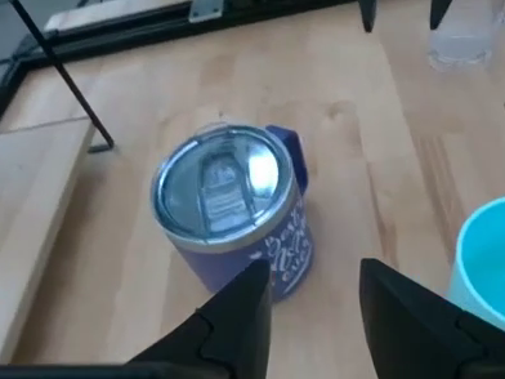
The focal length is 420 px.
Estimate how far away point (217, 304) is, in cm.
7.8
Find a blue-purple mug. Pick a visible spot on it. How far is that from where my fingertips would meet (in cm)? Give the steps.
Where the fingertips would meet: at (317, 281), depth ≈ 11.0 cm
Blue-purple mug: at (237, 210), depth ≈ 26.7 cm
Ahead = object depth - fingertip depth = 26.7 - 11.0 = 15.7 cm
Right of the fingertips ≈ -3.6 cm
Down from the fingertips ≈ -1.7 cm
Total distance = √(ahead² + right² + down²) = √(15.7² + (-3.6)² + (-1.7)²) = 16.2 cm
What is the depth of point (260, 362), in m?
0.09
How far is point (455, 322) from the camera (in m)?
0.07
